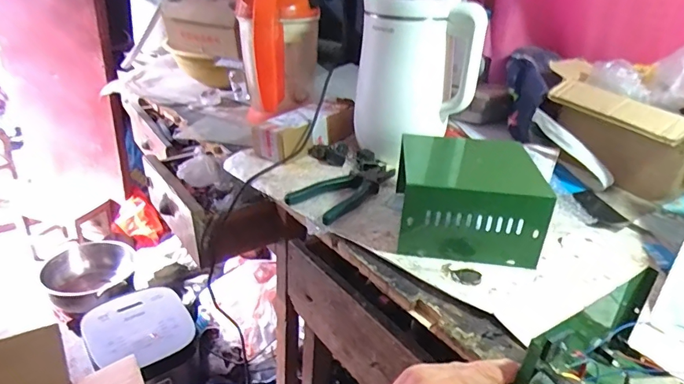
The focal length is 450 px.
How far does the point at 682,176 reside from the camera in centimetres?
66.8

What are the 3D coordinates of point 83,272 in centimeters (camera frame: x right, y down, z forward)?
(-81.9, 25.6, 142.5)

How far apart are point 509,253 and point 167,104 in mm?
811

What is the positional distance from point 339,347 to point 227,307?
0.651 m

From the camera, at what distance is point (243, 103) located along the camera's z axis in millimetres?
1055

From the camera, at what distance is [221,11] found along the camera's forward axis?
41.08 inches

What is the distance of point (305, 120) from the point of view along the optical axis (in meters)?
0.814

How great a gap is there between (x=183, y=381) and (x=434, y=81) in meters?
0.959

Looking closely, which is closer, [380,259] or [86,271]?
[380,259]

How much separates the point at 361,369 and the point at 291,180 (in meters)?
0.303

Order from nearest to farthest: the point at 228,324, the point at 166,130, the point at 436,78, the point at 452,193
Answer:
the point at 452,193 < the point at 436,78 < the point at 166,130 < the point at 228,324

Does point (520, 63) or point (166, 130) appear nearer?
point (520, 63)

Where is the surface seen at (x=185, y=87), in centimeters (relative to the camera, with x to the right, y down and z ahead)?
(-38.2, -25.5, 109.8)

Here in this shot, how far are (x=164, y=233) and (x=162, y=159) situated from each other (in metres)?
0.781

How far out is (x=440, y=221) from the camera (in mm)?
536

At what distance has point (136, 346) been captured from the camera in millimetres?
1101

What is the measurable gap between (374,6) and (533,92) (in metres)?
0.308

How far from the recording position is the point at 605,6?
76.6cm

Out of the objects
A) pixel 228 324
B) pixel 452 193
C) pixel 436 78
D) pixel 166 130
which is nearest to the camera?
pixel 452 193

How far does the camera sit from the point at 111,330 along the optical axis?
1138mm

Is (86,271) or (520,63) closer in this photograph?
(520,63)

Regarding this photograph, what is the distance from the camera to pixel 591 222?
642mm

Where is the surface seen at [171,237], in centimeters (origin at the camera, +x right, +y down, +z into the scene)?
(-58.3, 15.7, 153.8)
